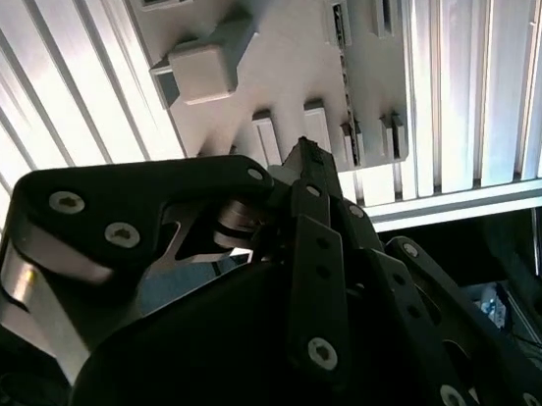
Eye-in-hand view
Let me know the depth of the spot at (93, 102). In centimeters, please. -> 35.7
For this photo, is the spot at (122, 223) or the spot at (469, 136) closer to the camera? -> spot at (122, 223)
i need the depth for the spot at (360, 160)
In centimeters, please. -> 34.3
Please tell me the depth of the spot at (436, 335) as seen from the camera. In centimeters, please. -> 8.3
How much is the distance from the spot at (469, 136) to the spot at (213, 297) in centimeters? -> 35.4
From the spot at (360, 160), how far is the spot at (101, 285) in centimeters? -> 29.6
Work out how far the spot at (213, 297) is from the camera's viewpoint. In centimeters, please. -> 7.8
